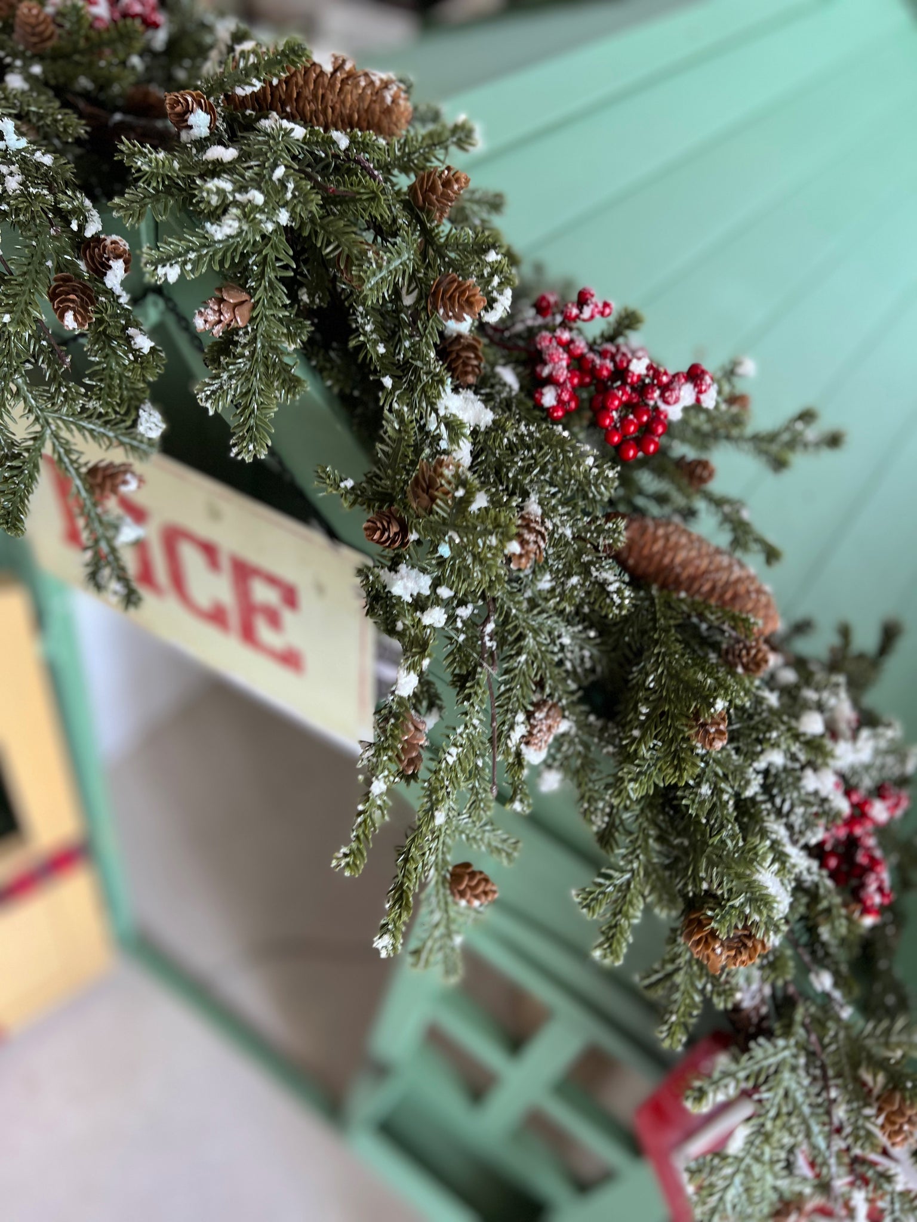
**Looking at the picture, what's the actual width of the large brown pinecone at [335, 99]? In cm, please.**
3.6 cm

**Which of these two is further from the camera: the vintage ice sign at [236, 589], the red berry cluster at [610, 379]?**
the vintage ice sign

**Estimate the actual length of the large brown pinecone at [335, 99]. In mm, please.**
86 mm

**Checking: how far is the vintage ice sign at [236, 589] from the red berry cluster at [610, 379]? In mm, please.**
299 mm

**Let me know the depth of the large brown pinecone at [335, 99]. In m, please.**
0.565 m

